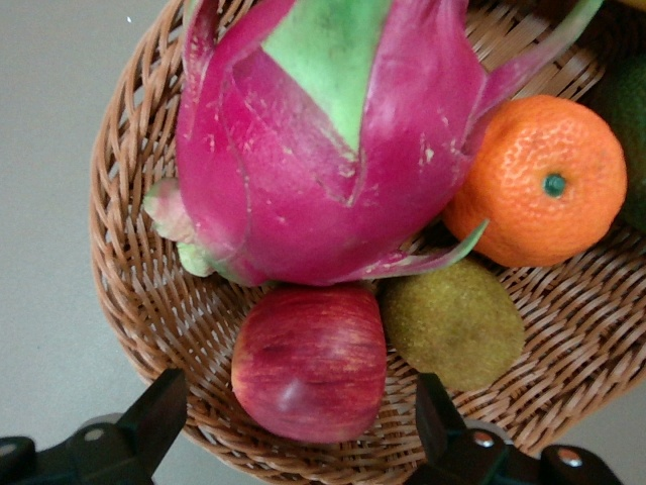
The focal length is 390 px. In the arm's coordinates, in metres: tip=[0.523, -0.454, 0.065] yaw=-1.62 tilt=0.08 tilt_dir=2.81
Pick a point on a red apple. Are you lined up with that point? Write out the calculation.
Red apple: pixel (308, 368)
Where the gripper would land: (301, 394)
Error right in the image ≈ 0.004 m
Error up in the image ≈ 0.019 m
Image right, in the arm's axes = (cos(yaw), sin(yaw)) = (cos(-1.62), sin(-1.62)) = (-0.049, -0.999)
Image up, in the arm's axes = (-sin(yaw), cos(yaw)) = (0.999, -0.049)
Move = error right · image right + error up · image up = 0.004 · (-0.049, -0.999) + 0.019 · (0.999, -0.049) = (0.019, -0.005) m
Target = tip + move = (0.523, -0.454) + (0.019, -0.005) = (0.542, -0.459) m
Length of the move = √(0.019² + (-0.005)²) = 0.01965 m
Lined up (within 0.02 m)? 0.01965 < 0.02, so yes
